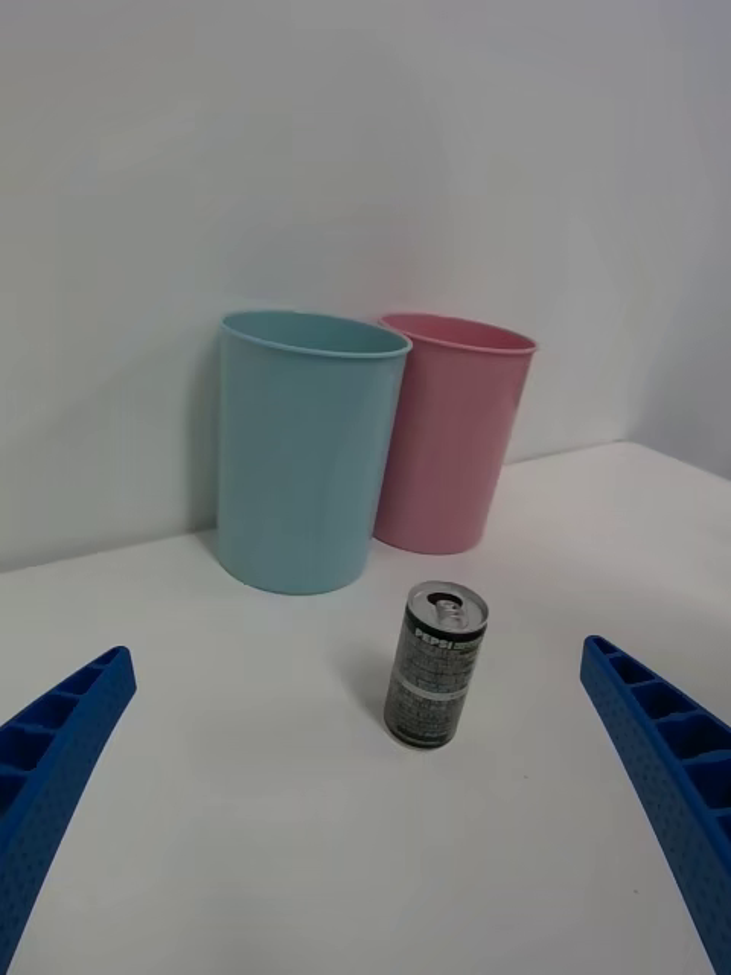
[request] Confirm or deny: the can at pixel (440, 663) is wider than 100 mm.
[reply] no
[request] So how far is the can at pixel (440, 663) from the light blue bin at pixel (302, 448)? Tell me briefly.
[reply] Around 205 mm.
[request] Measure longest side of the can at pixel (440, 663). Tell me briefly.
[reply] Probably 112 mm.
